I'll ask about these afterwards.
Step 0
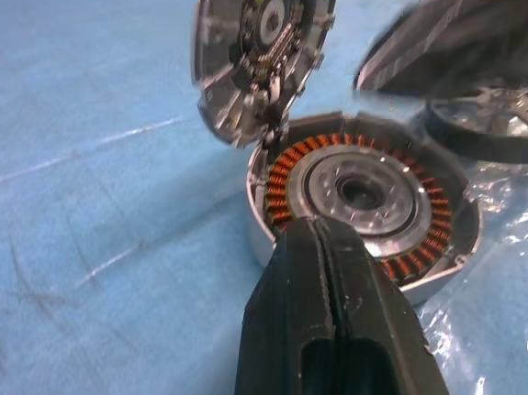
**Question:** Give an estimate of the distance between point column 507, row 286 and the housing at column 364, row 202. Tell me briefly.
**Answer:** It's about 7.5cm.

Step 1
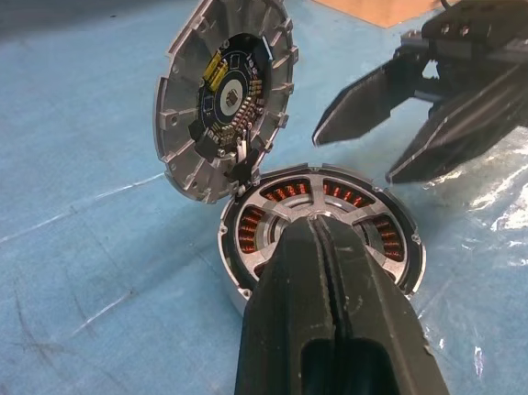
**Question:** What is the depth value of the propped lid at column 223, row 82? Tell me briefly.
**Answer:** Somewhere near 14.7cm.

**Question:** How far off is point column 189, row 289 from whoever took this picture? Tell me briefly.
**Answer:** About 17.7cm.

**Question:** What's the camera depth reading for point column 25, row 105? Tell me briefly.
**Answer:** Maybe 28.9cm.

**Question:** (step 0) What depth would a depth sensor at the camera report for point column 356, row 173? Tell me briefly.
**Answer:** Roughly 15.4cm from the viewpoint.

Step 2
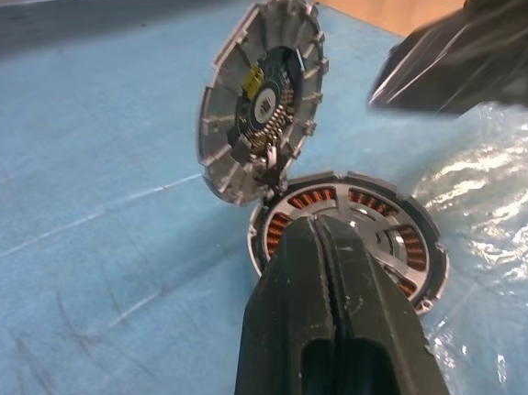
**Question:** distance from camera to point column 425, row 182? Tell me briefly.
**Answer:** Its depth is about 24.4cm.

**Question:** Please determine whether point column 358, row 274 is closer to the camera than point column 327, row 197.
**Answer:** yep

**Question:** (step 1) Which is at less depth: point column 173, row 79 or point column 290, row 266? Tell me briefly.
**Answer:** Point column 290, row 266 sits closer.

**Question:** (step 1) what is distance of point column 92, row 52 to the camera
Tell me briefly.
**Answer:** Roughly 35.8cm.

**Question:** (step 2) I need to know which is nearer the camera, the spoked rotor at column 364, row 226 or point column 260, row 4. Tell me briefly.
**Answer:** Point column 260, row 4 is nearer.

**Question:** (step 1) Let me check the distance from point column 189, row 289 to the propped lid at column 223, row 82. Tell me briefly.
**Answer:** Approximately 9.9cm.

